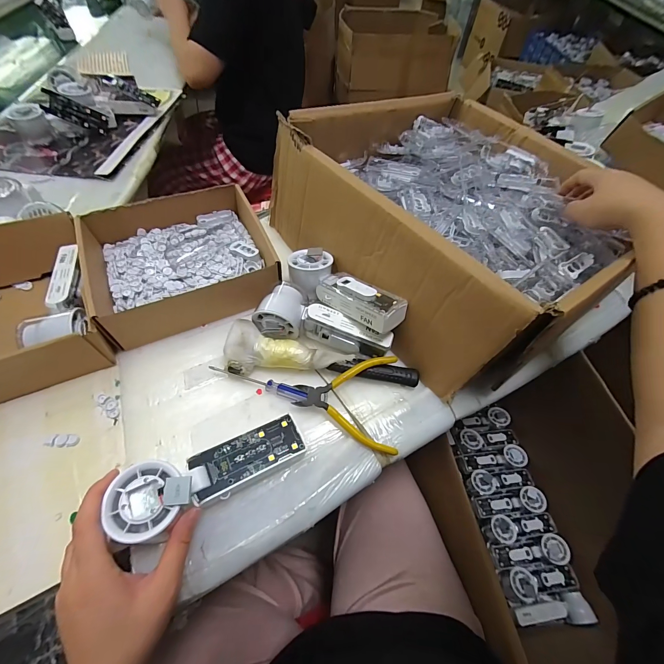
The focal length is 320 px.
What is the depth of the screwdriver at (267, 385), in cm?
36.2
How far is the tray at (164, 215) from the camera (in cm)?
42.7
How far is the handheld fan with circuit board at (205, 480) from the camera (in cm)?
28.1
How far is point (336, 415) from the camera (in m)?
0.342
